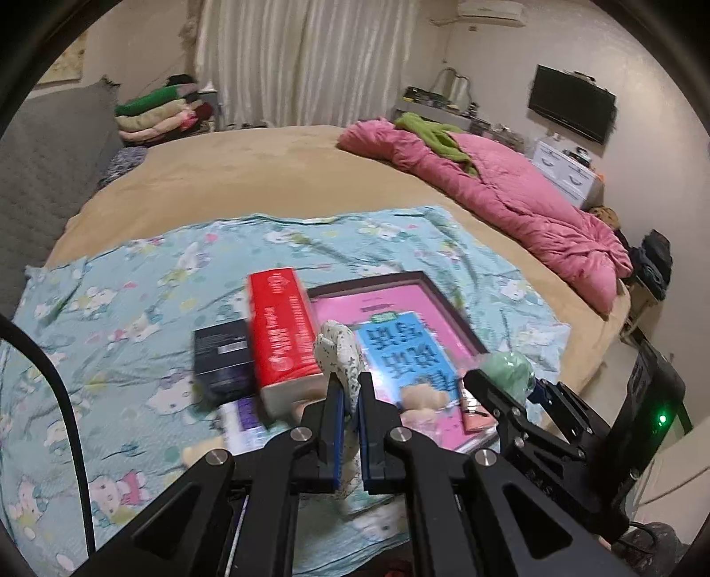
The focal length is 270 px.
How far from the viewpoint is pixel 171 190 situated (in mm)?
673

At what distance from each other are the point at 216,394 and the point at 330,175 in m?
0.790

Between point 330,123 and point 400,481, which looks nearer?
point 400,481

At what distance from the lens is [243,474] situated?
0.211 ft

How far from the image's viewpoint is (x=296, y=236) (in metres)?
0.559

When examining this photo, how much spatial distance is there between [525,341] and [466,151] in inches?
36.77

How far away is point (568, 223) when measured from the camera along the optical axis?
72.7 centimetres

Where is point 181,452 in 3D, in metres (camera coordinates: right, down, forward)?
(-0.200, 0.166, 0.241)

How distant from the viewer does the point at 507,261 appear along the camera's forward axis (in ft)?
1.954

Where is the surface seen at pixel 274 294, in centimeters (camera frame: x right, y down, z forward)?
(-9.7, -2.0, 32.8)

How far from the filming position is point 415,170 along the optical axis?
937 mm

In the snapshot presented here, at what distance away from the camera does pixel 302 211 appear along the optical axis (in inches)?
25.12

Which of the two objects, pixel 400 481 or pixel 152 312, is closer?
pixel 400 481

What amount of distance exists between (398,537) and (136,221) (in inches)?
34.13

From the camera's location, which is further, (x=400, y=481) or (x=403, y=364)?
(x=403, y=364)

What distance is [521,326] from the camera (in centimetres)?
45.6

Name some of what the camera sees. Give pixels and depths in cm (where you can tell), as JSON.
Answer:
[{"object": "Hello Kitty sheet", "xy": [124, 320], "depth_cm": 34.6}, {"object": "dark-framed tray", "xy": [448, 306], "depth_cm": 44.3}, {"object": "pale printed fabric scrunchie", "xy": [340, 355]}, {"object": "red tissue pack", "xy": [282, 337], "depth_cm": 28.2}, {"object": "dark box", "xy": [222, 360], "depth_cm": 27.8}, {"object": "small plush toy", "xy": [420, 397], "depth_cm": 29.8}]
